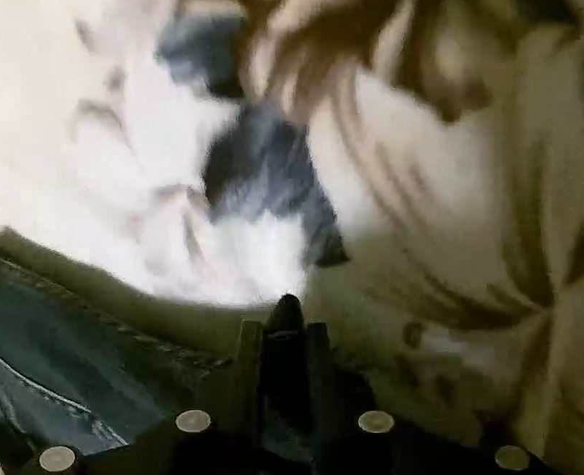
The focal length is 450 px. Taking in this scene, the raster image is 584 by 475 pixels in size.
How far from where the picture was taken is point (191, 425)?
0.078m

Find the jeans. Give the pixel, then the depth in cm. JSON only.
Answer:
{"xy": [56, 350], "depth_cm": 16.0}

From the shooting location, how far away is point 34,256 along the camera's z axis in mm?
192

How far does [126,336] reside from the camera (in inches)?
5.83

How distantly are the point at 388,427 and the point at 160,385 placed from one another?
8.6 cm

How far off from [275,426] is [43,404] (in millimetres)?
132

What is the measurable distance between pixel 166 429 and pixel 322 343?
0.044 m

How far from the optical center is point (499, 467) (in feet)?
0.220

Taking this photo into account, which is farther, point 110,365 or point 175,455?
point 110,365

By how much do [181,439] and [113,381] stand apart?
0.085 meters

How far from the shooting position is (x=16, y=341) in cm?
17.3

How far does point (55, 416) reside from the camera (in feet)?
0.558

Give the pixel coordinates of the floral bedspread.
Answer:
[84, 53]

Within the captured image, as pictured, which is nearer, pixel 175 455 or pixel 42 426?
pixel 175 455

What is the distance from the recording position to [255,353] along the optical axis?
0.337 feet

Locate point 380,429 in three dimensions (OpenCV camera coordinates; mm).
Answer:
(16, 36, 76)

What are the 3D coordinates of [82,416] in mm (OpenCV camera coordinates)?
(-85, 75, 157)

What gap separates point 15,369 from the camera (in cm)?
17.8
